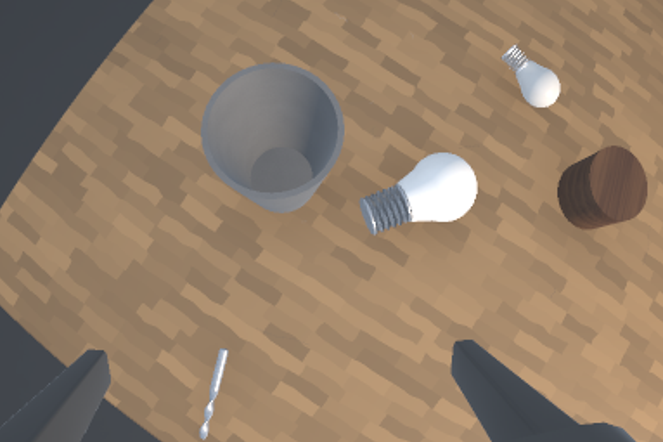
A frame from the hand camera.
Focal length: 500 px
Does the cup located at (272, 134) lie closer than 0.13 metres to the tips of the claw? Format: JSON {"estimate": false}
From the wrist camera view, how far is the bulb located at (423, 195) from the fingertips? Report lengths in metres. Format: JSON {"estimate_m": 0.190}
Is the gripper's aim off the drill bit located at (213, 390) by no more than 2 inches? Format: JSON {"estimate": false}
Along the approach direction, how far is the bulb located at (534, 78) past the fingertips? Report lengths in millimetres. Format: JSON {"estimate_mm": 202}
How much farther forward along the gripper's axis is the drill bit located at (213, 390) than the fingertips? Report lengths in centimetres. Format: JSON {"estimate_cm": 16.4}
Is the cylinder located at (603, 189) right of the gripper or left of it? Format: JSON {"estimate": "right"}
